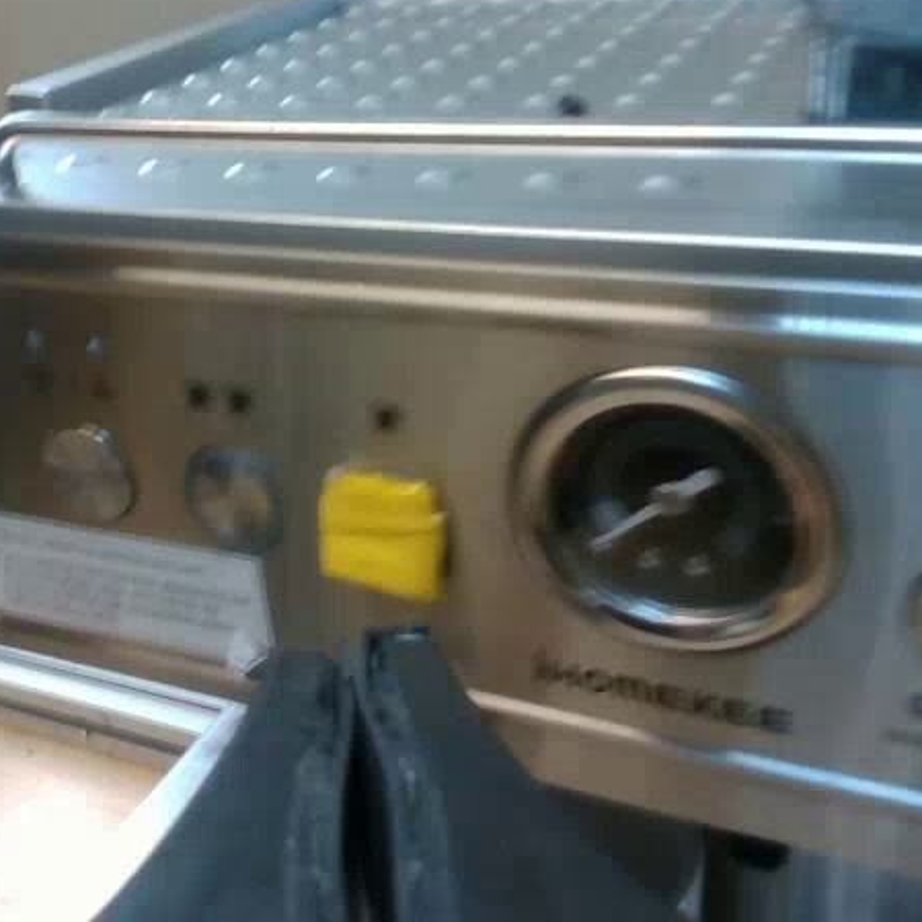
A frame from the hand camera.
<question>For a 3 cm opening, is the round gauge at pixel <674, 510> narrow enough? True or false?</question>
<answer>false</answer>
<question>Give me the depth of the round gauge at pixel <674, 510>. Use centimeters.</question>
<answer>18.6 cm or so.</answer>
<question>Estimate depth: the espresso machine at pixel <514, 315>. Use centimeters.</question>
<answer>The camera is 18.3 cm from the espresso machine at pixel <514, 315>.</answer>
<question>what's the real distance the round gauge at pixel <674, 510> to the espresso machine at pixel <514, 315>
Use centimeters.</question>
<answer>I'd say 3.8 cm.</answer>
